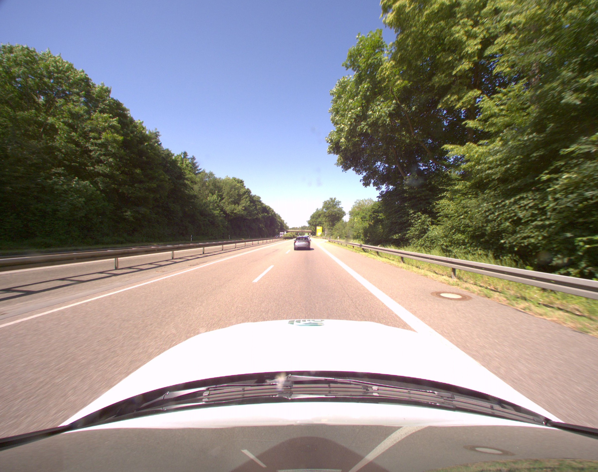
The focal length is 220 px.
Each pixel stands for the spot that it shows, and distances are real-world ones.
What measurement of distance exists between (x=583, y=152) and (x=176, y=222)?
44.6 m

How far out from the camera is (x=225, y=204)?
218ft

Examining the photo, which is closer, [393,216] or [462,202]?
[462,202]

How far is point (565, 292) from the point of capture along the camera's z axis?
162 inches

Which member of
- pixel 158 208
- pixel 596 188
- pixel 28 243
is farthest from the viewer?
pixel 158 208

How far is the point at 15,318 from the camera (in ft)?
14.2

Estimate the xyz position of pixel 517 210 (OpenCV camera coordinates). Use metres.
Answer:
(6.07, -0.68, 6.34)

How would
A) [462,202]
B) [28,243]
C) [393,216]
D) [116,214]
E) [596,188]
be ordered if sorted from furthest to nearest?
1. [116,214]
2. [28,243]
3. [393,216]
4. [462,202]
5. [596,188]

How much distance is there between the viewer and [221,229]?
62.3 metres

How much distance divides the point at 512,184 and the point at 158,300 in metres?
9.89

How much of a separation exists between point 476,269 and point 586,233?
218 centimetres

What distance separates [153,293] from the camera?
19.7ft

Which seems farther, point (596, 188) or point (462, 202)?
point (462, 202)

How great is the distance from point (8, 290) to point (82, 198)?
23.3 m

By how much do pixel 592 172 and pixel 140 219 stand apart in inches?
1582

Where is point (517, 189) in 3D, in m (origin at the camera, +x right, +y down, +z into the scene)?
(6.56, -1.36, 6.84)

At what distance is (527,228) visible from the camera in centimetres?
612

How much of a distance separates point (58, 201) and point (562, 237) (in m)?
33.8

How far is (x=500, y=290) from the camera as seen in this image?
5.67 m

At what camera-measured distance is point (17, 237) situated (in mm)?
18223

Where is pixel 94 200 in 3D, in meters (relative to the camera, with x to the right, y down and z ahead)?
(-23.04, -3.71, 24.72)

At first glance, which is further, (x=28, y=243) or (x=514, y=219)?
(x=28, y=243)

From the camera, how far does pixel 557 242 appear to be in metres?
5.49
